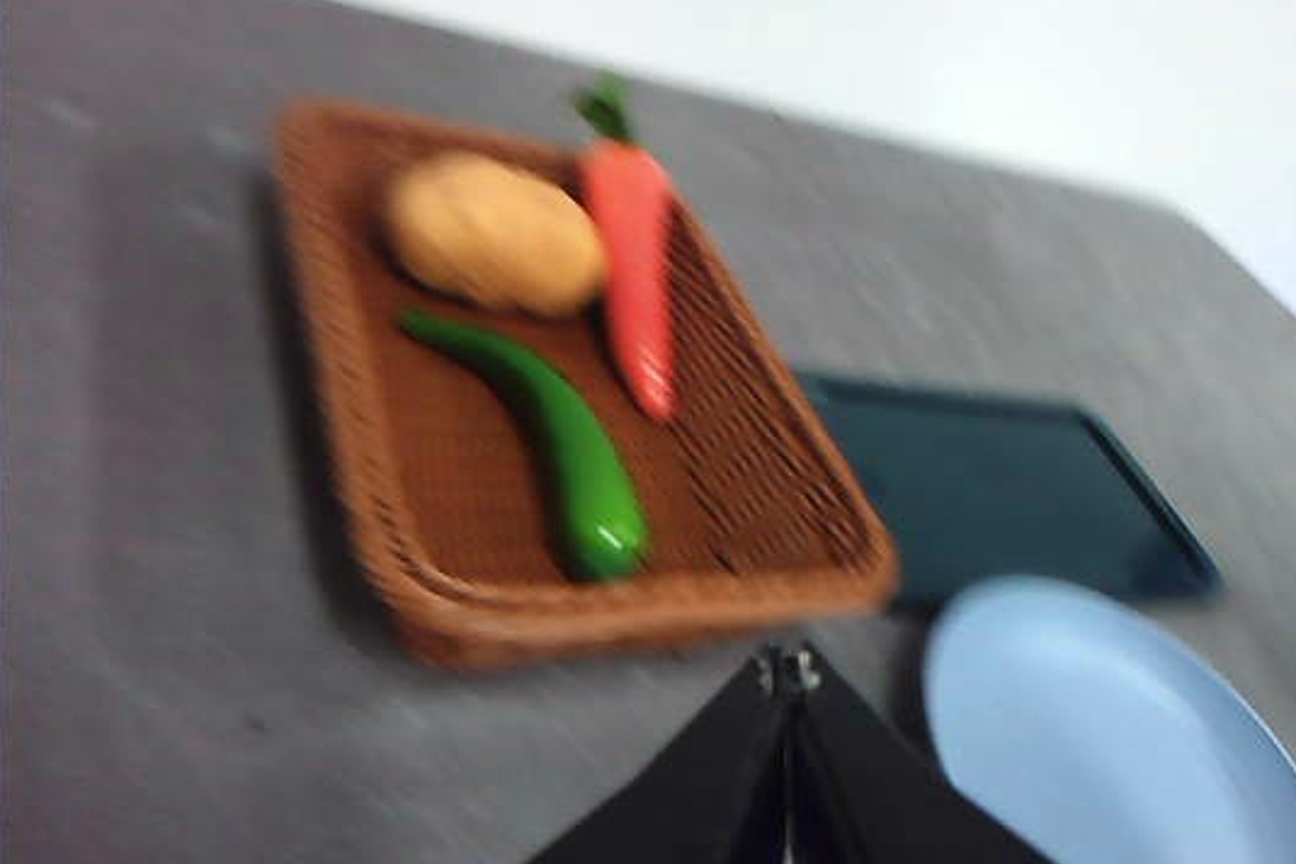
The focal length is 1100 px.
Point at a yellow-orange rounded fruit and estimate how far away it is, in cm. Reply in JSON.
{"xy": [496, 231], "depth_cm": 46.7}
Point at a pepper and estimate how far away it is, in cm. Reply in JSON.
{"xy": [583, 457], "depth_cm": 41.1}
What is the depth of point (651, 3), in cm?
79.1
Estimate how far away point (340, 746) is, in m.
0.34
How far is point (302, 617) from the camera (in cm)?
36.0
